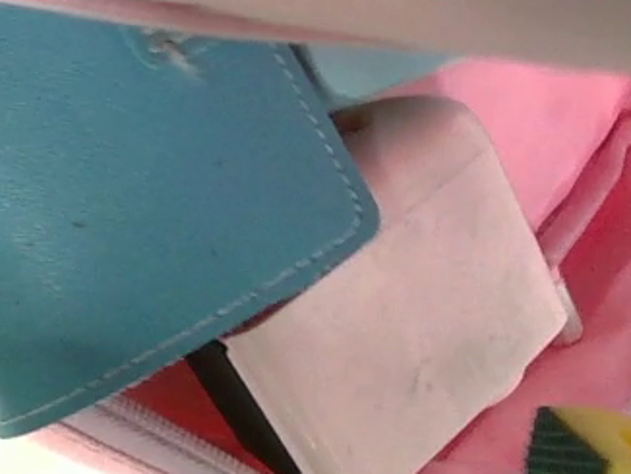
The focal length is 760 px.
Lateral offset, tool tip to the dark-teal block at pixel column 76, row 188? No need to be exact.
left by 1 inch

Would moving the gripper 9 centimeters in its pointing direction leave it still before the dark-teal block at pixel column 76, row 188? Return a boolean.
false

